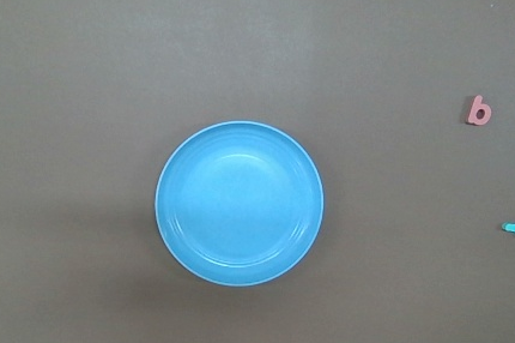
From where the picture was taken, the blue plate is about 56 cm away.
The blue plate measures 20 cm across.
